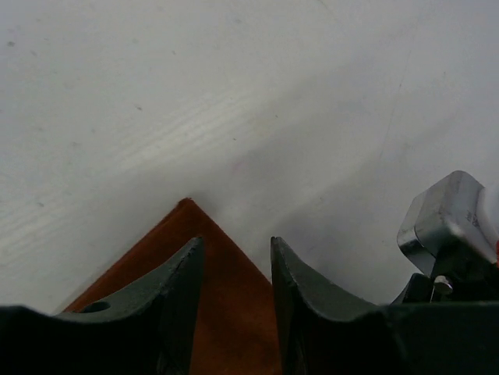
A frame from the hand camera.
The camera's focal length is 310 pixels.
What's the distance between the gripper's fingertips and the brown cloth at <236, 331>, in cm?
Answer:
10
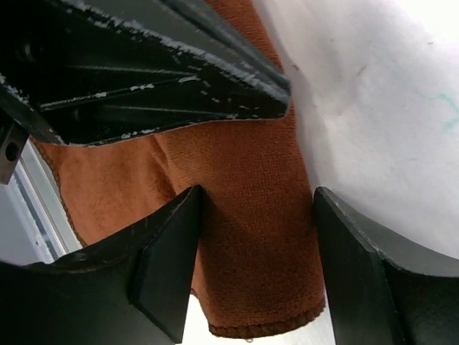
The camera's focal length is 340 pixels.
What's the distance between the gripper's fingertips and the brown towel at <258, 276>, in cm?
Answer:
3
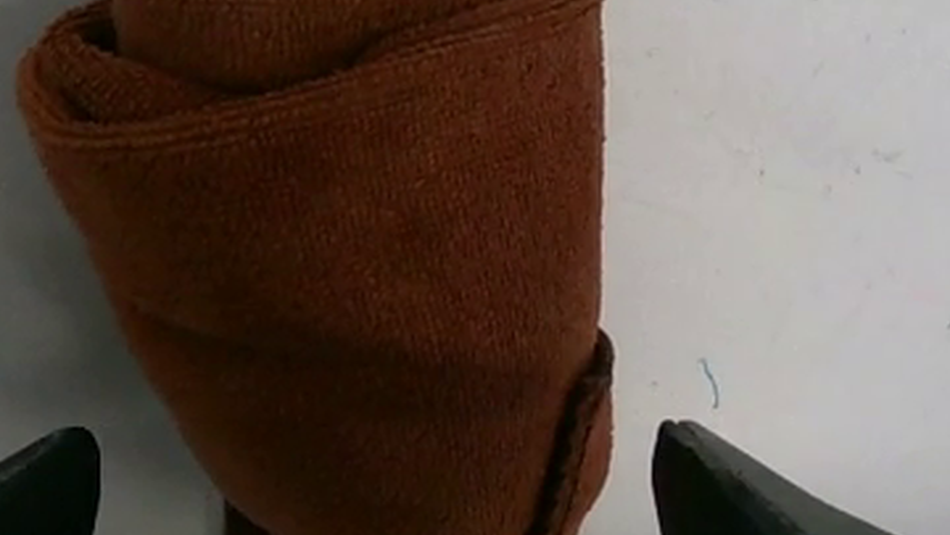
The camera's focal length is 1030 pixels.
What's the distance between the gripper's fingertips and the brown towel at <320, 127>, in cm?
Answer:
5
